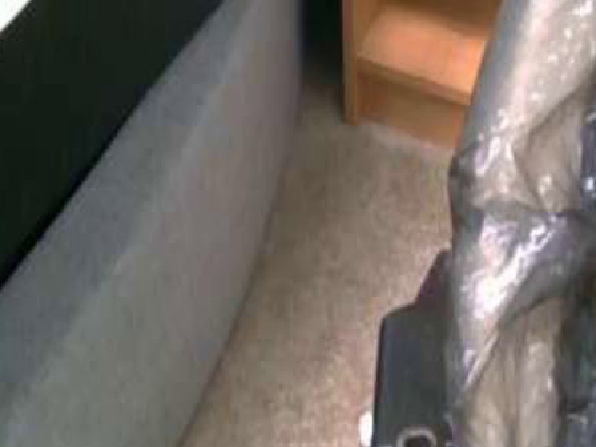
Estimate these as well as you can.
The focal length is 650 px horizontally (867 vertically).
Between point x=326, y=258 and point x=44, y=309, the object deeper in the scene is point x=326, y=258.
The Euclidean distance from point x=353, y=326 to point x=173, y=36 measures 23.3 cm.
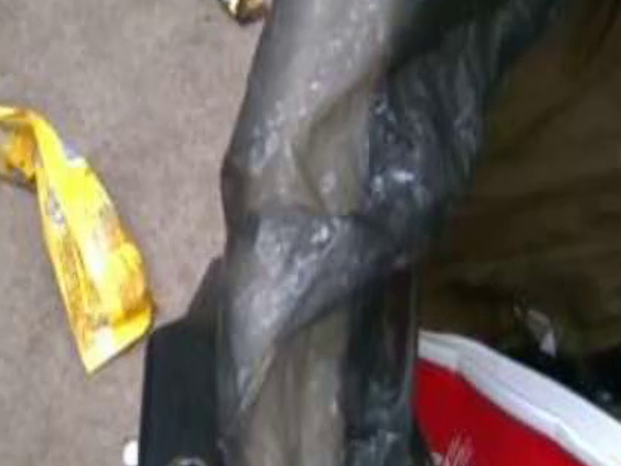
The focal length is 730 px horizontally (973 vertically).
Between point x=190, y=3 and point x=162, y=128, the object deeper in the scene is point x=190, y=3.
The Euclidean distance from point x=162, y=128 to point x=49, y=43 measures 13.6 cm.
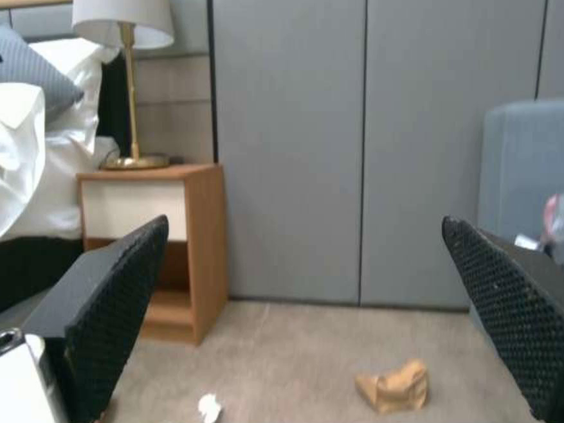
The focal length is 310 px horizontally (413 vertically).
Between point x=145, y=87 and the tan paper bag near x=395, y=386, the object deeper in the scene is point x=145, y=87.
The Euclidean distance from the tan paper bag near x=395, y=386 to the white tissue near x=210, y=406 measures 45.9 cm.
